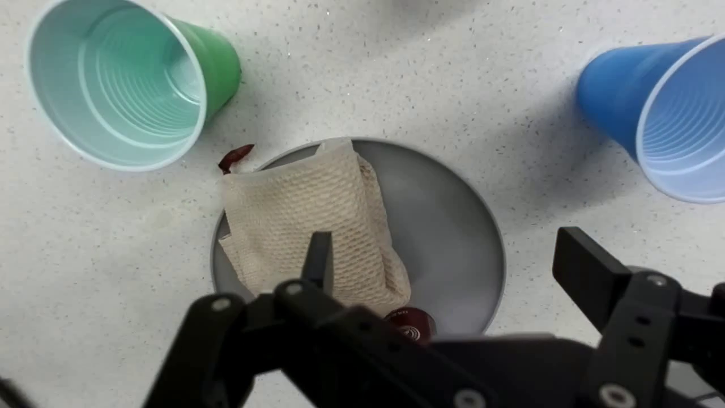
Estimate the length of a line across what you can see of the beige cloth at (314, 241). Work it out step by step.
True size ≈ 14.1 cm
Endpoints: (234, 267), (386, 218)
Apparent size = √((386 - 234)² + (267 - 218)²) = 160 px
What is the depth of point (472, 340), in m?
0.09
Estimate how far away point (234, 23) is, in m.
0.31
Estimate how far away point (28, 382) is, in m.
0.46
